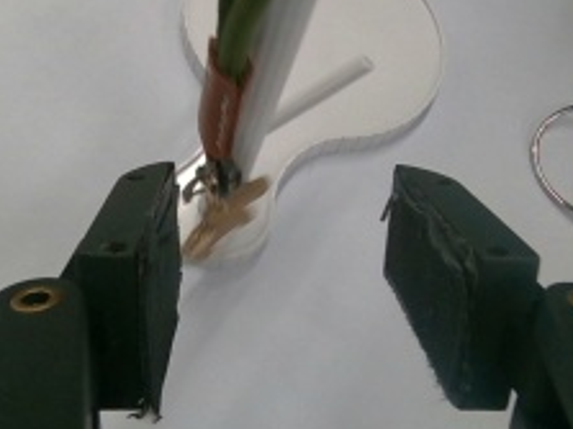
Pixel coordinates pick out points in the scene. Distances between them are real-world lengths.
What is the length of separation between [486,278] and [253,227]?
0.211 metres

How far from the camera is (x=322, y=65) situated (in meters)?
0.337

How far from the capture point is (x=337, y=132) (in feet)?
1.051

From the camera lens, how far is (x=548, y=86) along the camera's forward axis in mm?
394

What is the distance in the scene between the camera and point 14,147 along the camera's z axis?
0.926 feet

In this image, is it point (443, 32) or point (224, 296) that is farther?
point (443, 32)

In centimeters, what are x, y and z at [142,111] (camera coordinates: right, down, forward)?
(-8.1, -5.8, 30.9)

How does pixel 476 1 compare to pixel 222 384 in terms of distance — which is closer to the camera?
pixel 222 384

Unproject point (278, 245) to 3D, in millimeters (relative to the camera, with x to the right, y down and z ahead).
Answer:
(-5, 16, 297)

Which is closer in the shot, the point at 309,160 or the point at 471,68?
the point at 309,160

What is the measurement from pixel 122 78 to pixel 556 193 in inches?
10.65

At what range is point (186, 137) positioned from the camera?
1.015 feet

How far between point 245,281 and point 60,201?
4.04 inches

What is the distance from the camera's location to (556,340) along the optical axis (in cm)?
7.1

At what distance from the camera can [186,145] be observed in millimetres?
308

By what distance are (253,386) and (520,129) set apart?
241 millimetres

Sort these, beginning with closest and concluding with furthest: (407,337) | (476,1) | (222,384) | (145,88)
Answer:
1. (222,384)
2. (407,337)
3. (145,88)
4. (476,1)

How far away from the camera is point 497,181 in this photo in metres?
0.350

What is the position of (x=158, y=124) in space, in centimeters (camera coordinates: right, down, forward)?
(-7.2, -5.0, 30.8)

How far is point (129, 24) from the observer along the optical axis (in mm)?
331

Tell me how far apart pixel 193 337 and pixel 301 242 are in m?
0.077

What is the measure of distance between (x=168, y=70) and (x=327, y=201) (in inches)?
4.74

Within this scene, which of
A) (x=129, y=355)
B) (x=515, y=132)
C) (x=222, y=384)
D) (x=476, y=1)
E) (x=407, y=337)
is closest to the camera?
(x=129, y=355)
